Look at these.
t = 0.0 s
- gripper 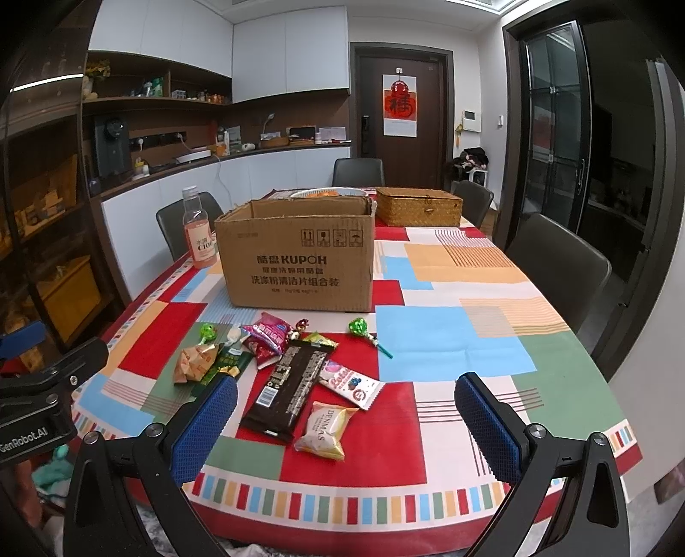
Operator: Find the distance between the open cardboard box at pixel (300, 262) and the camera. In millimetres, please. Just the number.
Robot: 358
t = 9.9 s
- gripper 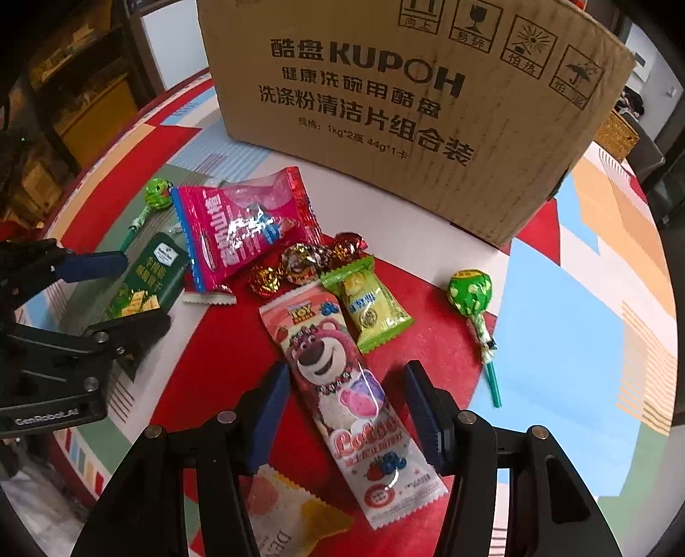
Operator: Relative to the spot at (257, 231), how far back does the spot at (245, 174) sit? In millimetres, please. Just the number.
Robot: 52
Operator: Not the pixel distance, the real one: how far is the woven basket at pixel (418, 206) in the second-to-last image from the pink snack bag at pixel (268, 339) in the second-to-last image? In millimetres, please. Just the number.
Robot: 601
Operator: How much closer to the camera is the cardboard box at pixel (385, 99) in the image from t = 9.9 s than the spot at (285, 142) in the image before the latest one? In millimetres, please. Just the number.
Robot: 1880
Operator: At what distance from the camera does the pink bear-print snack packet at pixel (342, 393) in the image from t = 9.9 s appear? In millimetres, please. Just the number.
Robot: 109
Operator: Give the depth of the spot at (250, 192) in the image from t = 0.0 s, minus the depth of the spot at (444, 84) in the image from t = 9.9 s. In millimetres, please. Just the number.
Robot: 1981
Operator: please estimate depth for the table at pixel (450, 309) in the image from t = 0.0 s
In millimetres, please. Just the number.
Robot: 407
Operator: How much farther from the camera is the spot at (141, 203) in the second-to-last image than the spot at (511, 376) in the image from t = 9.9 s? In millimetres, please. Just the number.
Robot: 763
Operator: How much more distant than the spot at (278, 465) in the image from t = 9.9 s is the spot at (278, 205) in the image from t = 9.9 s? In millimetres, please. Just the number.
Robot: 21
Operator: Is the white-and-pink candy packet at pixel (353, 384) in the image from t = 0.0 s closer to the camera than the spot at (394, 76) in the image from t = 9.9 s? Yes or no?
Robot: No.
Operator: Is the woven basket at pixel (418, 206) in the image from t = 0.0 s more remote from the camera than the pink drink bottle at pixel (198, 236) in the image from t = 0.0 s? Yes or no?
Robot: Yes.
